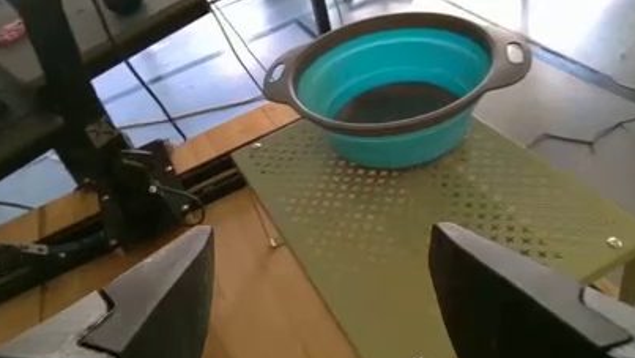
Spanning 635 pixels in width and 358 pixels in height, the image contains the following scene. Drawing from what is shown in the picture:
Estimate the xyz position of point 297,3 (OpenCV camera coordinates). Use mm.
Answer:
(-137, -1158, 3308)

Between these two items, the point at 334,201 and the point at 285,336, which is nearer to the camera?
the point at 334,201

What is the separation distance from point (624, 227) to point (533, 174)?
0.08 meters

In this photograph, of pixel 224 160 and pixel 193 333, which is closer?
pixel 193 333

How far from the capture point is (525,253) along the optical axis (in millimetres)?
397

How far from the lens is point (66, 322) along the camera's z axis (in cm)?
6.2

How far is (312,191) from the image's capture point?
492 mm

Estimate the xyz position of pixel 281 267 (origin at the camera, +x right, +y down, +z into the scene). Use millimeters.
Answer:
(-46, 108, 634)

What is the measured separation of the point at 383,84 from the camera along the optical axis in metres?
0.57

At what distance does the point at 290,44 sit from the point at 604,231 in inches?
105.64

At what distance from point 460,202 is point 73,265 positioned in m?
0.55

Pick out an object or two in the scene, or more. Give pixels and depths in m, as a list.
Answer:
- blue bowl [401,84]: 0.569 m

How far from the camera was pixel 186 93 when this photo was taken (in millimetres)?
2763

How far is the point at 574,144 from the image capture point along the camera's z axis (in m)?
1.92

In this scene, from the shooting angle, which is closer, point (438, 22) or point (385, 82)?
point (438, 22)

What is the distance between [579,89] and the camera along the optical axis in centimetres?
214.1

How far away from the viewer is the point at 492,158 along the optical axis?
0.47 metres

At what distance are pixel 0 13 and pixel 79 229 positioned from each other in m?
0.79
